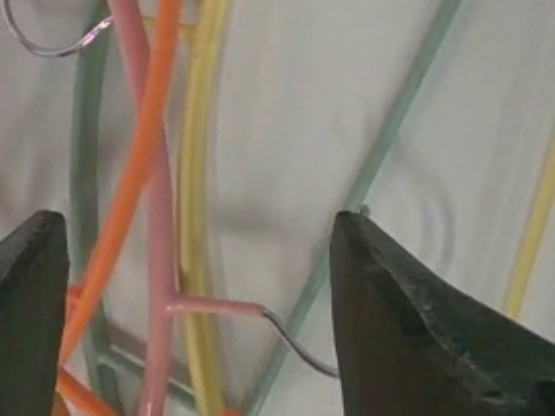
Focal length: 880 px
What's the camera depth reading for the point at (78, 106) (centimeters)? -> 30.8 centimeters.
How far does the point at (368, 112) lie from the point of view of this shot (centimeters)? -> 27.2 centimeters.
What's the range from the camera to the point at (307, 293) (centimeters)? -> 29.1 centimeters.
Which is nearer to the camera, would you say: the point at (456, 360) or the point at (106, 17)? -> The point at (456, 360).
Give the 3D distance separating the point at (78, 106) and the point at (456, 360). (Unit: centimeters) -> 24.2 centimeters.
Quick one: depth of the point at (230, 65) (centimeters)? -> 28.4 centimeters.
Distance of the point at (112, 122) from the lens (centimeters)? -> 30.4 centimeters.
